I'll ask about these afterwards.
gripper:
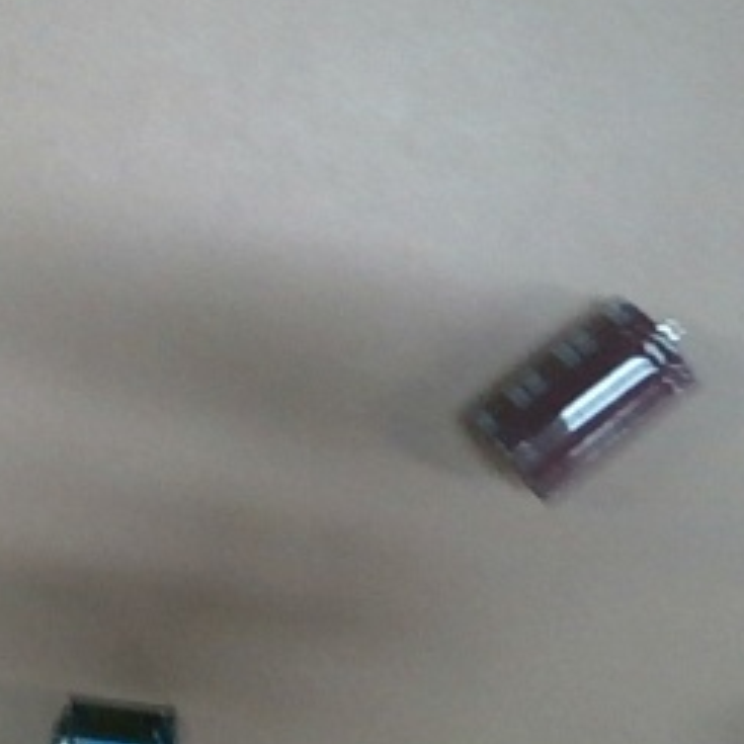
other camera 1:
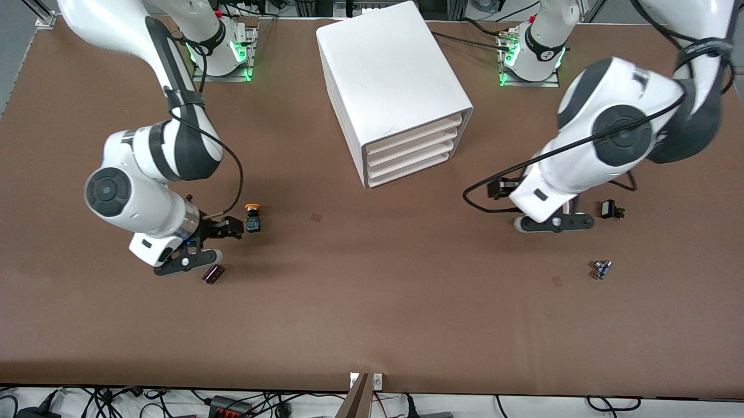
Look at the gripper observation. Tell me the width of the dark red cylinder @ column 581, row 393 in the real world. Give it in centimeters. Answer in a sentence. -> From the image, the width of the dark red cylinder @ column 581, row 393 is estimated at 3.1 cm.
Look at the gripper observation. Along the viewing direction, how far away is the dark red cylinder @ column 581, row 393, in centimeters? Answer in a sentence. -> Looking through the camera, the dark red cylinder @ column 581, row 393 is about 29.9 cm away.
